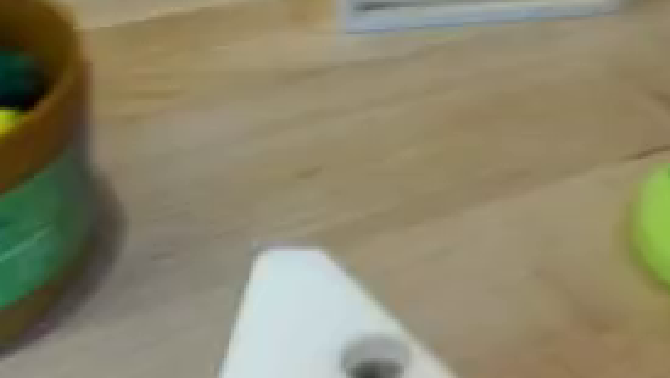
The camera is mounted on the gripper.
Between the spot at pixel (x=598, y=32) and the spot at pixel (x=135, y=154), how far is it, in centimeters? Tell me briefly.
About 28.2 cm apart.
What's the range from the camera to the spot at pixel (x=286, y=230), in centimeters? Tell me briefly.
Depth: 41.2 cm.
Depth difference? the spot at pixel (x=598, y=32) vs. the spot at pixel (x=522, y=259). Use centimeters. Tell me briefly.
The spot at pixel (x=598, y=32) is 14.3 cm farther back.
How far from the camera would you say the spot at pixel (x=637, y=145) is, in centimeters? Tell me briefly.
Around 44.9 cm.
How far does the spot at pixel (x=135, y=154) lie from the point of view of this shot, in centimeters? Tell me briefly.
I'd estimate 45.8 cm.
how far is it the spot at pixel (x=637, y=145) to the spot at pixel (x=339, y=132)
Use centimeters. Tell me briefly.
The distance is about 15.6 cm.
For my depth test, please say which of the spot at pixel (x=164, y=342) and the spot at pixel (x=339, y=132) is the farther object. Tell me briefly.
I think the spot at pixel (x=339, y=132).
What's the spatial distance between the spot at pixel (x=522, y=259) and the spot at pixel (x=164, y=342), in centimeters? Tell me briefly.
Estimated: 15.3 cm.
